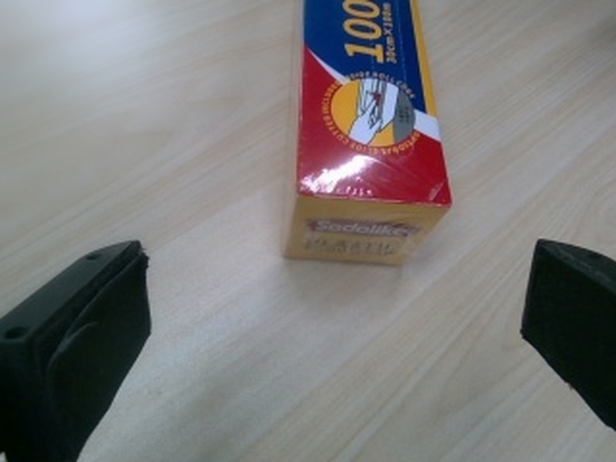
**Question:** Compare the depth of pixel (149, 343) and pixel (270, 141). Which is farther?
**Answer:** pixel (270, 141)

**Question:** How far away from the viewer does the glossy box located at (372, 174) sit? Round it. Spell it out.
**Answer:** fourteen centimetres

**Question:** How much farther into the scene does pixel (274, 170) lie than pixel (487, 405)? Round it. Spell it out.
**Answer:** three centimetres

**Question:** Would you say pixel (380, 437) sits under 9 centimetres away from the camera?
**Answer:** no

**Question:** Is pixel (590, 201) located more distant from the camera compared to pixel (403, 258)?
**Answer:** yes

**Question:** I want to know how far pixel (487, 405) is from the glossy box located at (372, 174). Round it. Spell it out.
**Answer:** ten centimetres

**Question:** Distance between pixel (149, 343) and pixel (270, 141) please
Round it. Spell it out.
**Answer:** eleven centimetres

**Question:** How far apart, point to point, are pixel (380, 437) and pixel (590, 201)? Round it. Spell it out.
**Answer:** sixteen centimetres

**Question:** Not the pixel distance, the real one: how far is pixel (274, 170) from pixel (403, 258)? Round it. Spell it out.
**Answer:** seven centimetres

